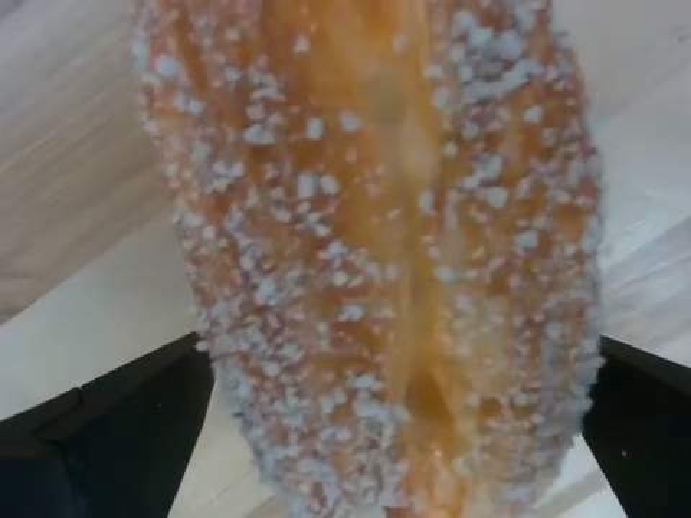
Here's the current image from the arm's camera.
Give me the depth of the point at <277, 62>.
7.0 cm
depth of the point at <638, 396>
7.9 cm
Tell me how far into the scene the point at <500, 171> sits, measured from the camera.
7.3 cm
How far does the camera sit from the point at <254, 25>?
6.9 cm
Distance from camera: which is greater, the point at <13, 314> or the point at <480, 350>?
The point at <13, 314>
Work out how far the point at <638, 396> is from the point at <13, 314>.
13.4 cm
